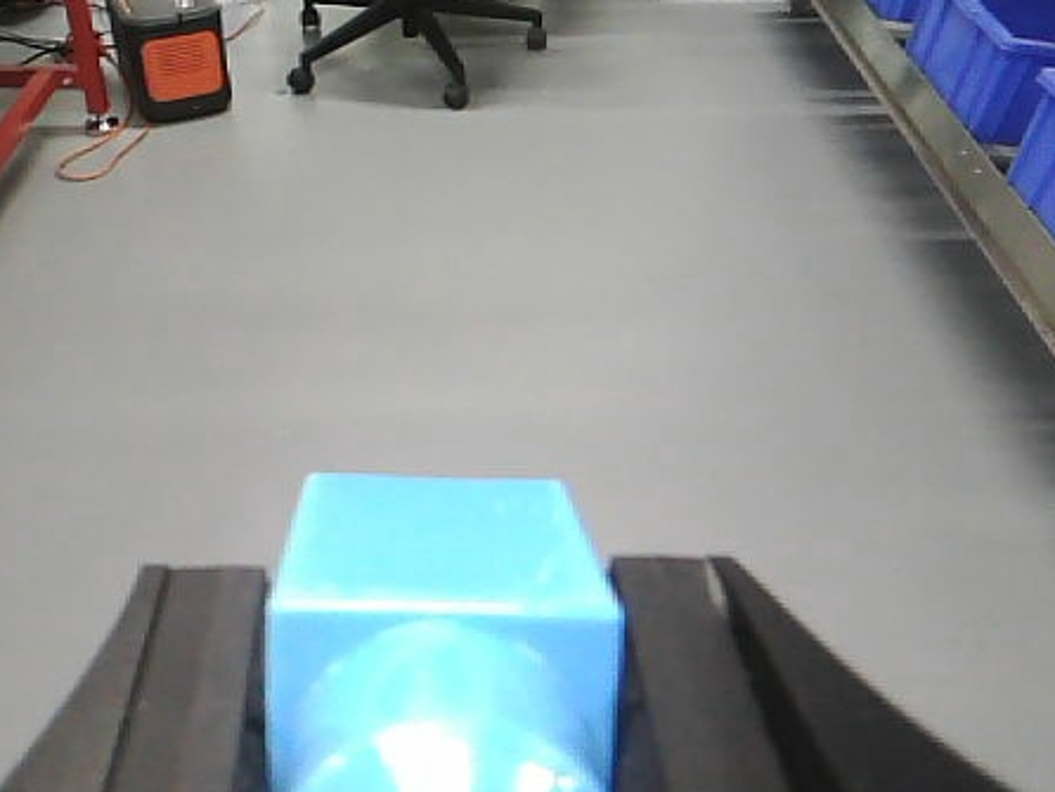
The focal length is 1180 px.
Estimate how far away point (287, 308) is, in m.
2.04
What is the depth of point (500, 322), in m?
1.99
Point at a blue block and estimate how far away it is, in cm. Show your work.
Pixel: (441, 615)
Edge pixels: (268, 705), (616, 705)
Apparent size = 616 − 268 = 348 px
Physical size ≈ 2.9 cm
Depth = focal length × physical size / apparent size = 1180 × 2.9 / 348 = 9.8 cm
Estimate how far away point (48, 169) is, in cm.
245.1
